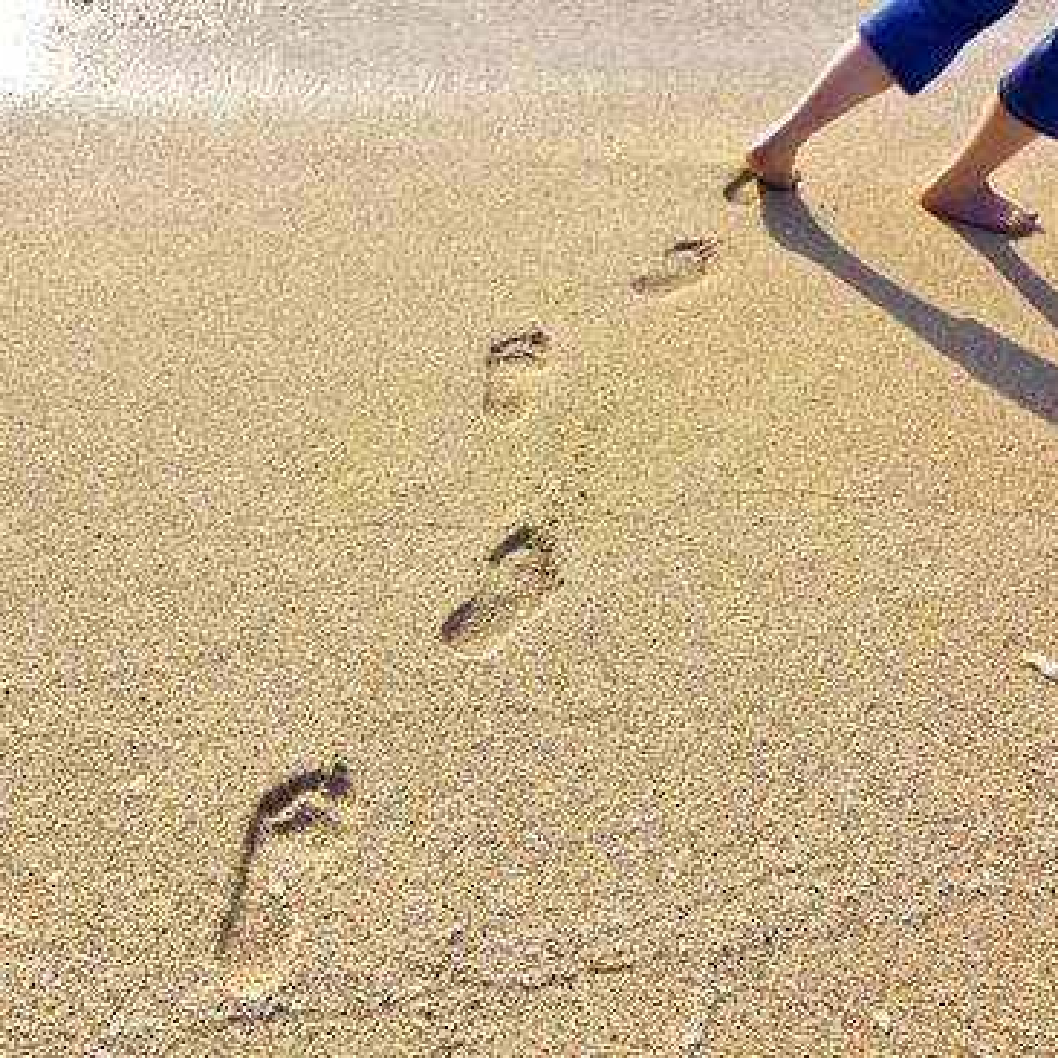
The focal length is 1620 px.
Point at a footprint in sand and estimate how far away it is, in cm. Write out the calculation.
Position in the image: (278, 874)
Opposite edges: (235, 984), (319, 770)
Apparent size = √((319 - 235)² + (984 - 770)²) = 230 px
Physical size ≈ 20.0 cm
Distance = focal length × physical size / apparent size = 1620 × 20.0 / 230 = 140.9 cm
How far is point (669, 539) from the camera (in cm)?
165.7
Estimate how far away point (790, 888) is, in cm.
141.0
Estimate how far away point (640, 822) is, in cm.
144.3
